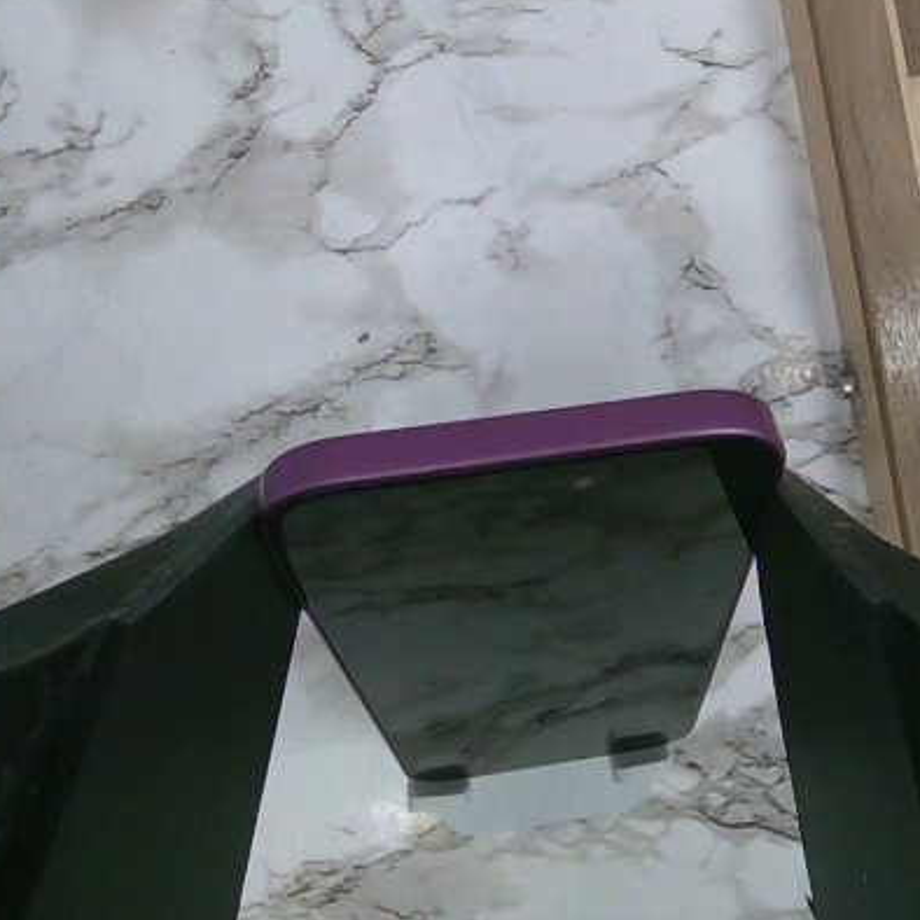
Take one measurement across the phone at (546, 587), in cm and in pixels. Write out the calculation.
Actual span ≈ 6.9 cm
Endpoints: (316, 621), (749, 559)
Span in pixels = √((749 − 316)² + (621 − 559)²) = 437 px
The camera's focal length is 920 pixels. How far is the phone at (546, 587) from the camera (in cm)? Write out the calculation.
Depth = focal length × actual span / span in pixels = 920 × 6.9 / 437 = 14.5 cm
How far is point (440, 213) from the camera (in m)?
0.289
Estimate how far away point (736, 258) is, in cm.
29.5
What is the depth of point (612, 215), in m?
0.293
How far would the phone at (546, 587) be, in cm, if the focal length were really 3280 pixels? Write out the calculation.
Depth = focal length × actual span / span in pixels = 3280 × 6.9 / 437 = 51.8 cm
